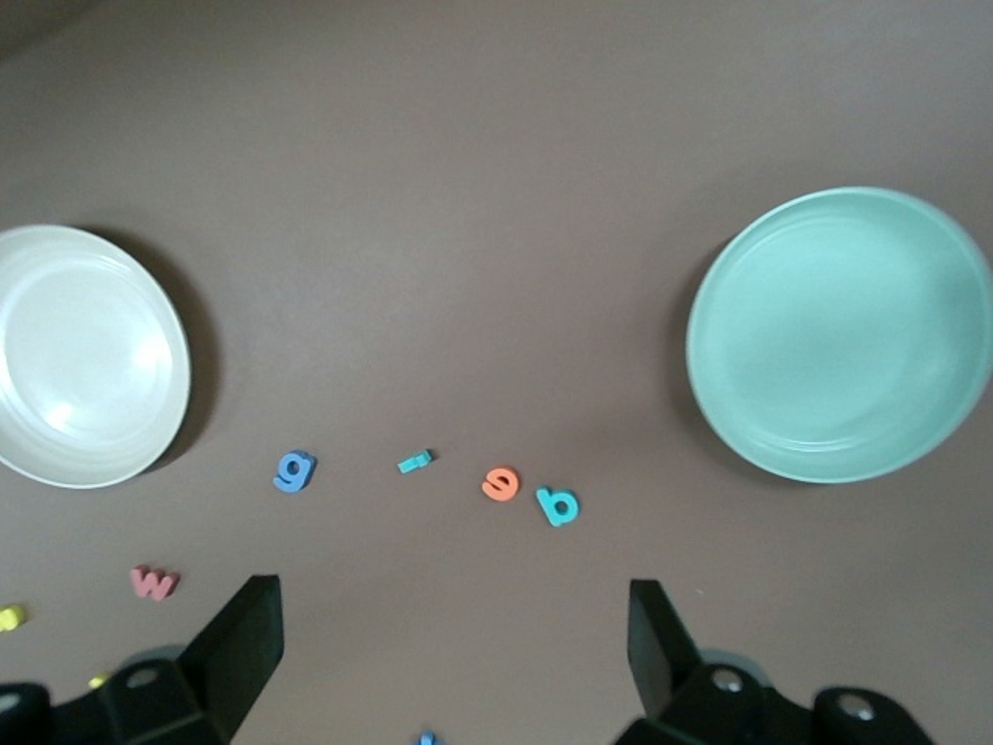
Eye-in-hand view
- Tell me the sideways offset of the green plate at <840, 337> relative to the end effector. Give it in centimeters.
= 25.3 right
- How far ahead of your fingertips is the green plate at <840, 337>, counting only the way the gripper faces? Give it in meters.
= 0.263
